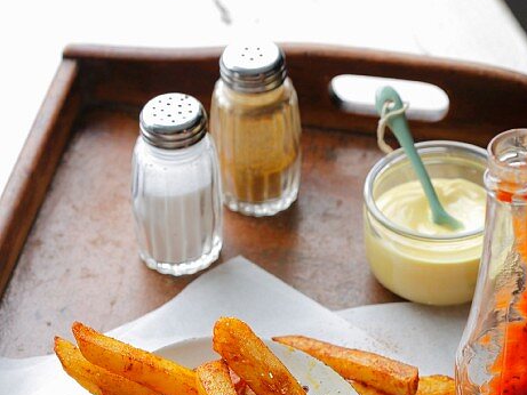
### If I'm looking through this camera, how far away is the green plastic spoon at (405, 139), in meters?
1.055

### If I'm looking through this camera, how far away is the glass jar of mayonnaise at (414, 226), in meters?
1.050

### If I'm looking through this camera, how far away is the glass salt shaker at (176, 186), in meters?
1.034

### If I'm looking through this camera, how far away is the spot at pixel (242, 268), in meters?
1.057

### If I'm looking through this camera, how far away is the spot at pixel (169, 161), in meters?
1.030

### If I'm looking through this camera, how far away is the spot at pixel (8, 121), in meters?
1.164

